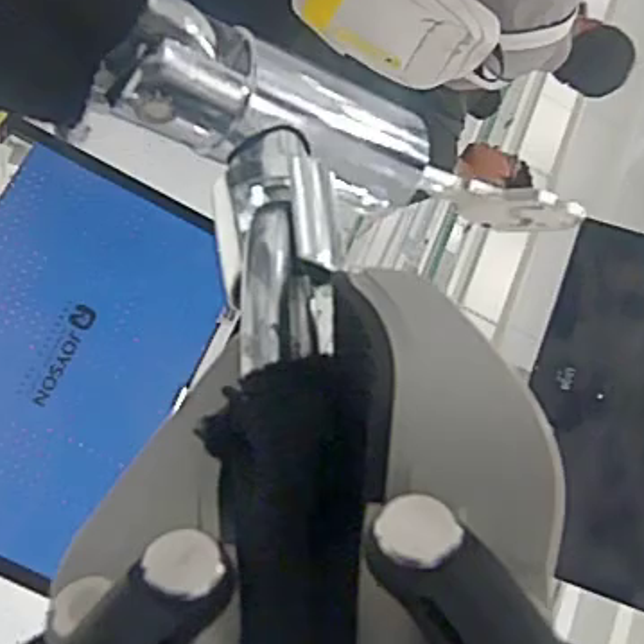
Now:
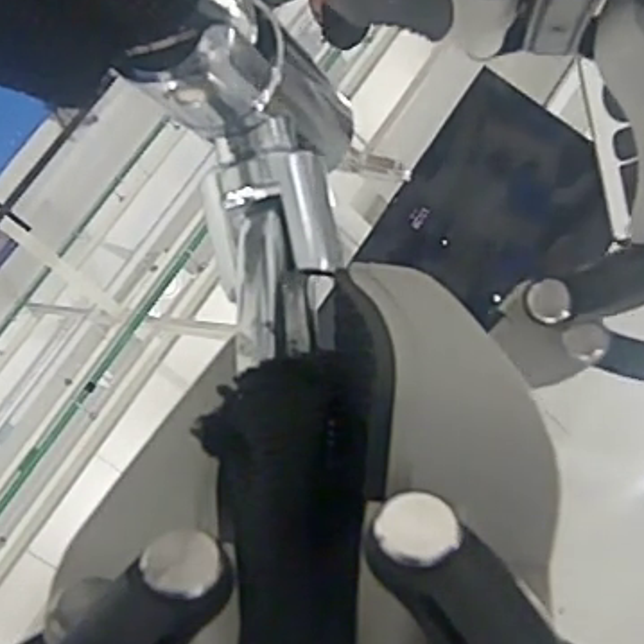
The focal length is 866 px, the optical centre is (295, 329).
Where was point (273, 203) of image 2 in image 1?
moved
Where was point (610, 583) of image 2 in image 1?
out of view
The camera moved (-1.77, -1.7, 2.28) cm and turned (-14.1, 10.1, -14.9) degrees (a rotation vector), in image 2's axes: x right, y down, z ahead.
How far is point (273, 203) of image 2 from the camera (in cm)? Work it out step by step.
Match in image 1: it moved, so can't triangulate
Depth ~ 11.6 cm
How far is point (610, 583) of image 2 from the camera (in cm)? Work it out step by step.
Match in image 1: out of view, so can't triangulate
Depth ~ 314.8 cm
